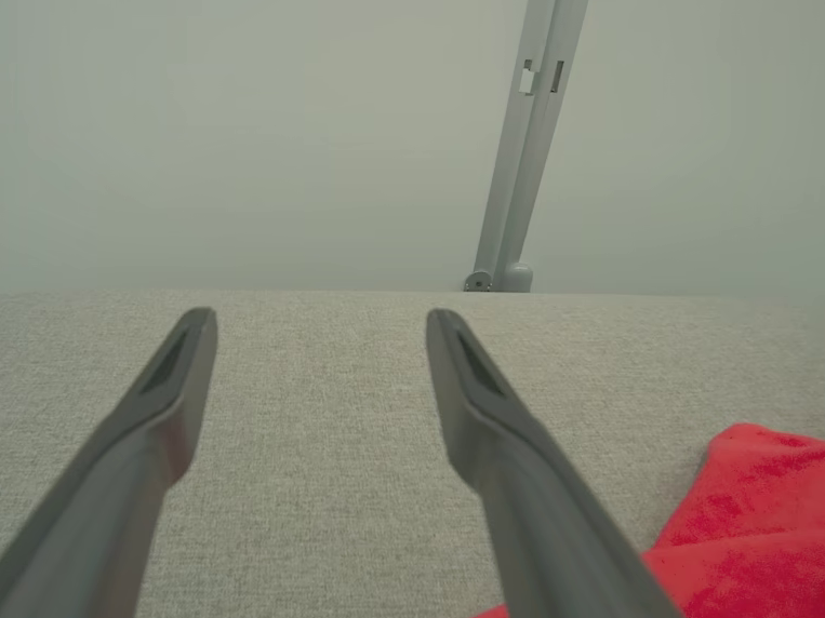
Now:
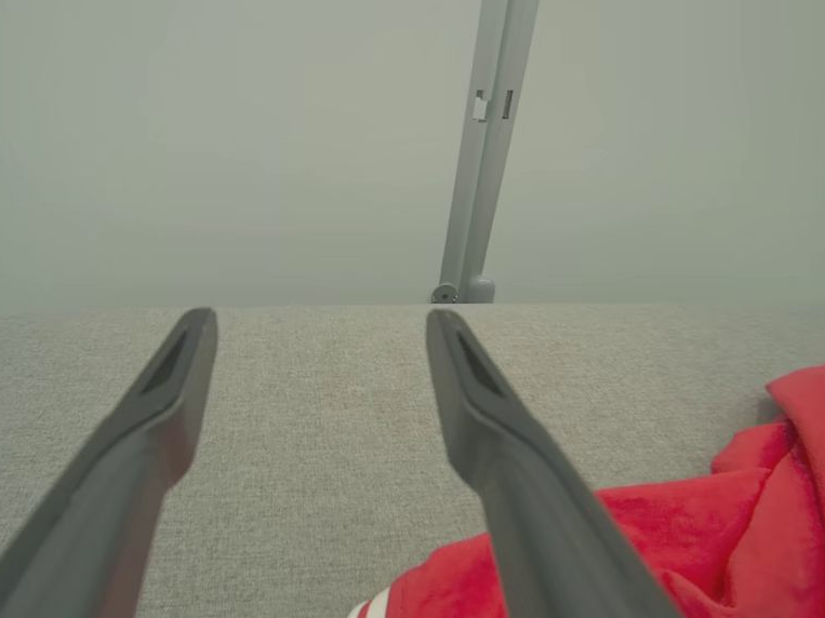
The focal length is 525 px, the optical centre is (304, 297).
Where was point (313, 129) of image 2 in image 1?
[344, 99]
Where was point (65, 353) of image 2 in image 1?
[74, 338]
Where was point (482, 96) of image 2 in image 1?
[530, 67]
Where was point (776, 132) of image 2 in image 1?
out of view
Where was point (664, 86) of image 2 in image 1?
[729, 61]
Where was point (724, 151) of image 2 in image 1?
[790, 134]
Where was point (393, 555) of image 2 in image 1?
[456, 595]
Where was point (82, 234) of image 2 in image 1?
[97, 210]
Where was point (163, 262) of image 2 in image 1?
[181, 240]
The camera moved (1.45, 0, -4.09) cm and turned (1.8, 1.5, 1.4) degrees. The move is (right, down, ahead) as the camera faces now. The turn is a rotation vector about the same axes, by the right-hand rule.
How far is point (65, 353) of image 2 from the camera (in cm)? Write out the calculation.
Same point in image 1: (74, 338)
Lens distortion: small
With the camera's turn undone = (74, 338) rotated by (-1.8, -1.5, -1.4) degrees = (58, 361)
Shift in y = 361 - 353 = 8 px, too small to triangulate
Depth by eye ≈ 36.5 cm
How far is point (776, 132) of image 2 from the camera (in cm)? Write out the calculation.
Same point in image 1: out of view, so can't triangulate
Depth by eye ≈ 67.9 cm
